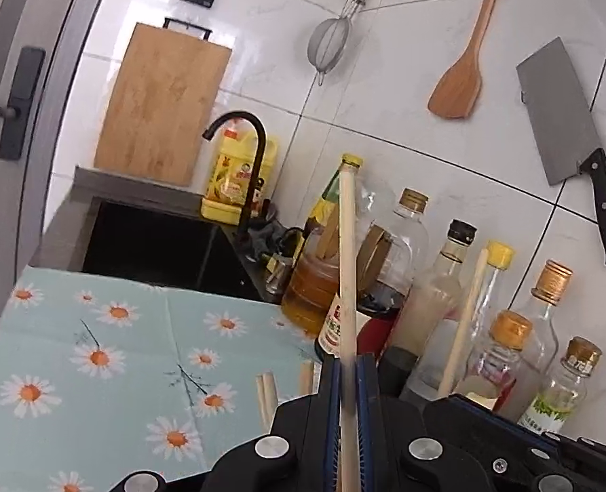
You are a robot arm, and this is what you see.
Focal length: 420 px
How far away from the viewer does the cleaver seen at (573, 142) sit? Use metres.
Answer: 0.377 m
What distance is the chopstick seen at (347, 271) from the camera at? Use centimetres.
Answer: 13.4 cm
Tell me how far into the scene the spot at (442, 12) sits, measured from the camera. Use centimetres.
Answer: 63.1 cm
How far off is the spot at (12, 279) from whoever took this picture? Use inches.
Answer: 37.6 in
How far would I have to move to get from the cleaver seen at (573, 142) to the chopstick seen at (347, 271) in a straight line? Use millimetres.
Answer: 387 mm
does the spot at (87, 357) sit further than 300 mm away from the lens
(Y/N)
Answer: Y
